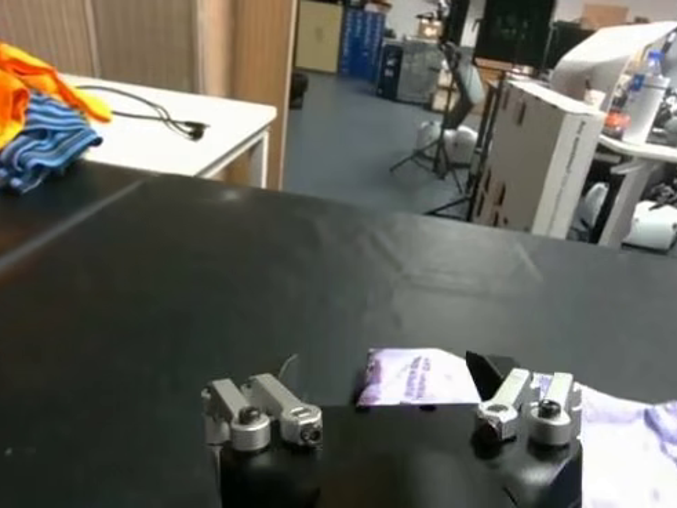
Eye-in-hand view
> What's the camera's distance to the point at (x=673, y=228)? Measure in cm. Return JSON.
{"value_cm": 253.8}
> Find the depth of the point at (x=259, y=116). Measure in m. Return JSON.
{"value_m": 1.105}
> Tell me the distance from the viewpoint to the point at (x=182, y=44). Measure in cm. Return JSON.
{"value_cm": 176.8}
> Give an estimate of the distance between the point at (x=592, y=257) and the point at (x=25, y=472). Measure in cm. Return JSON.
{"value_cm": 61.7}
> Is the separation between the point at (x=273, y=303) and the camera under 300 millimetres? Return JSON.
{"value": false}
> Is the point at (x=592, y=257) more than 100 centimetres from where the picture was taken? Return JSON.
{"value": false}
